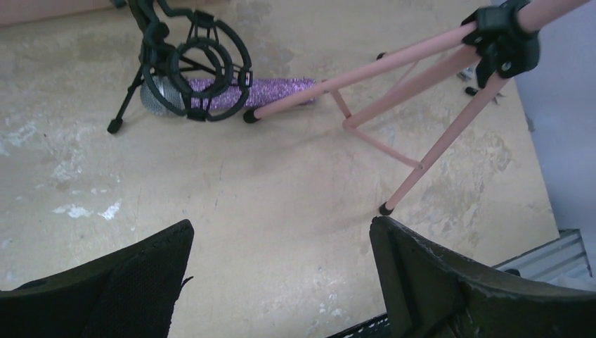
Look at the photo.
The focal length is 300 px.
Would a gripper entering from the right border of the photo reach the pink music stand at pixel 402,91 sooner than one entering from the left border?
yes

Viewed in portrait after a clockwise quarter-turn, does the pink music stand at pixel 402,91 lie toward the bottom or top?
bottom

